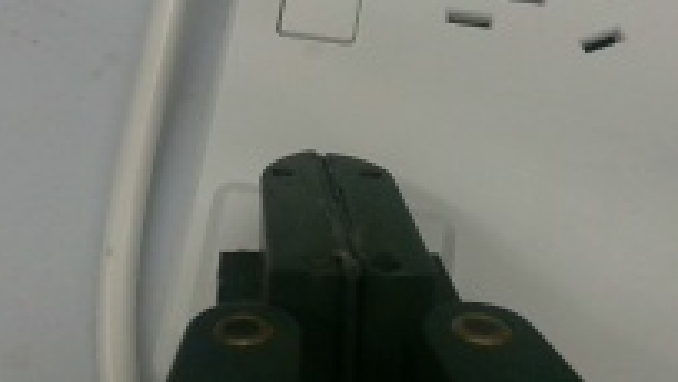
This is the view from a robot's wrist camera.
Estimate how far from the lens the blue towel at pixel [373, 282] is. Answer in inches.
I don't see the blue towel anywhere in the frame.
How far away does the point at [533, 101] sit from the point where this was shot? Answer in inches.
4.9 in.
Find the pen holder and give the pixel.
The camera can't see the pen holder from here.
Locate a power strip with one point.
[483, 24]
Q: distance between the point at [486, 38] and the point at [294, 28]? Answer in inches.
1.3 in.
